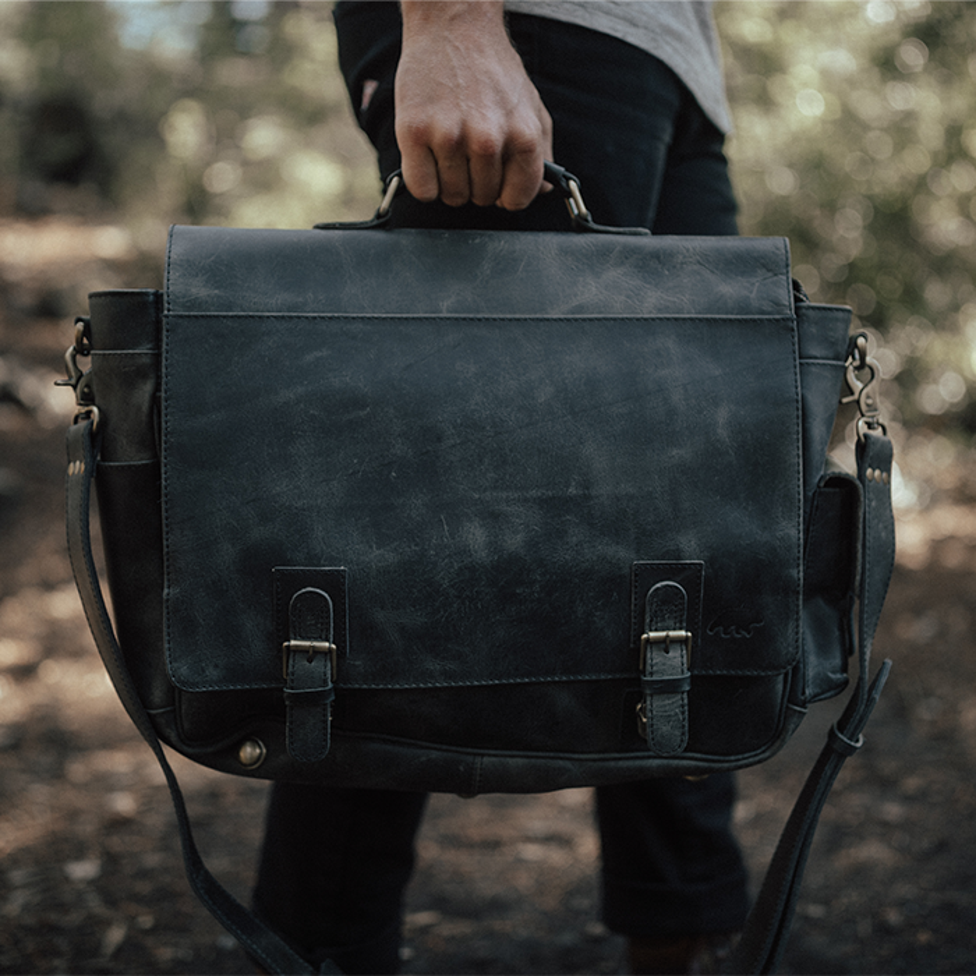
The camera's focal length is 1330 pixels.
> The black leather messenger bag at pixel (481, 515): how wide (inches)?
16.9 in
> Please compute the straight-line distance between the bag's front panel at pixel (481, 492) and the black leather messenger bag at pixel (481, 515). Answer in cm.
1.2 cm
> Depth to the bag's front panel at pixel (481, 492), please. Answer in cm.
74.4 cm
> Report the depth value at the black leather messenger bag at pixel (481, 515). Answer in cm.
74.4 cm
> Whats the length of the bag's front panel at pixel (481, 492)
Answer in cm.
35.6 cm
